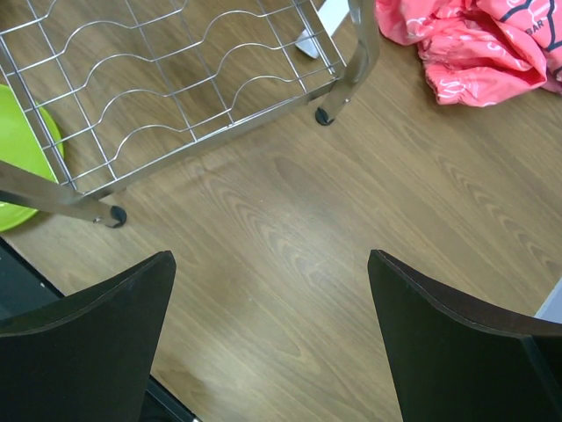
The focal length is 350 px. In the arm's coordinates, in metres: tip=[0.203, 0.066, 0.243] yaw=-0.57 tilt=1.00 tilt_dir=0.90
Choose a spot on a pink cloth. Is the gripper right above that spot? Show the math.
Pink cloth: at (486, 52)
Going straight down, the gripper lands at: (244, 256)
Offset right in the picture ≈ 0.265 m
Offset up in the picture ≈ 0.224 m
Picture right, in the arm's axes = (cos(yaw), sin(yaw)) = (cos(-0.57), sin(-0.57)) = (0.842, -0.540)
Picture up, in the arm's axes = (-sin(yaw), cos(yaw)) = (0.540, 0.842)
Move = offset right × picture right + offset up × picture up = 0.265 × (0.842, -0.540) + 0.224 × (0.540, 0.842) = (0.344, 0.046) m
Goal = tip + move = (0.203, 0.066) + (0.344, 0.046) = (0.547, 0.112) m
Length of the move = √(0.344² + 0.046²) = 0.347 m
Lined up (within 0.02 m)? 0.347 ≥ 0.02, so no
